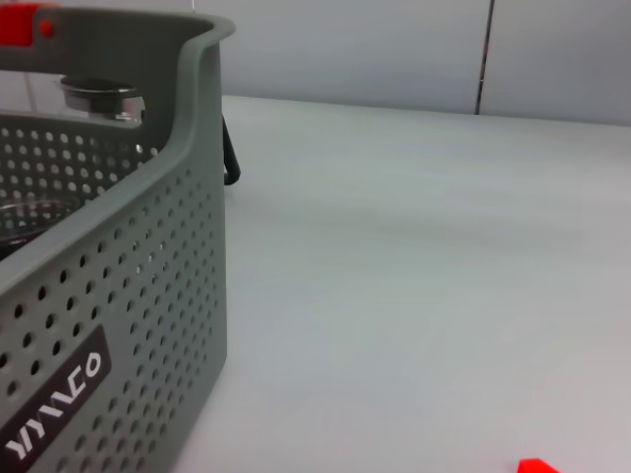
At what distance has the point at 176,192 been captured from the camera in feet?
0.886

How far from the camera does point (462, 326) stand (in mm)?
413

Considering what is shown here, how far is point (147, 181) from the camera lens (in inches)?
9.10

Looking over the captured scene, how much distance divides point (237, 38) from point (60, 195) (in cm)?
52.0

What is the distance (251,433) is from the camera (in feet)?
1.086

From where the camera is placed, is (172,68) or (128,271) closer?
(128,271)

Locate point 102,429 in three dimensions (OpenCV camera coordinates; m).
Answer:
(-0.077, 0.070, 0.235)

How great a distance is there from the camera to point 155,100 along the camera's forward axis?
345mm

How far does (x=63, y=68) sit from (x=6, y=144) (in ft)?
0.219

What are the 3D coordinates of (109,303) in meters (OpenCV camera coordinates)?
(-0.073, 0.024, 0.228)

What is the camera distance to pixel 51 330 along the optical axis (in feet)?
0.654

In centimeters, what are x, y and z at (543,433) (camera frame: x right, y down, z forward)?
(11.5, 10.0, 33.4)

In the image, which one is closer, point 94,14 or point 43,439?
point 43,439

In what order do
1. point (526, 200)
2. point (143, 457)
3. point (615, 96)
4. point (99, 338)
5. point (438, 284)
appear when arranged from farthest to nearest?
point (615, 96) → point (526, 200) → point (438, 284) → point (143, 457) → point (99, 338)

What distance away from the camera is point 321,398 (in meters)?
0.354

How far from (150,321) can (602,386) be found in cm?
25.2

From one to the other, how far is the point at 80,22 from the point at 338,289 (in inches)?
9.07

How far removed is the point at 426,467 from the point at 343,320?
0.124 m

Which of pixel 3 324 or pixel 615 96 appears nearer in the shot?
pixel 3 324

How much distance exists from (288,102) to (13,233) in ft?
1.807

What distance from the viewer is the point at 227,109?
0.816 meters

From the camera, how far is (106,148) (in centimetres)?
37.3

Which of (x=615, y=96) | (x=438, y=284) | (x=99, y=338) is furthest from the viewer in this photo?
(x=615, y=96)
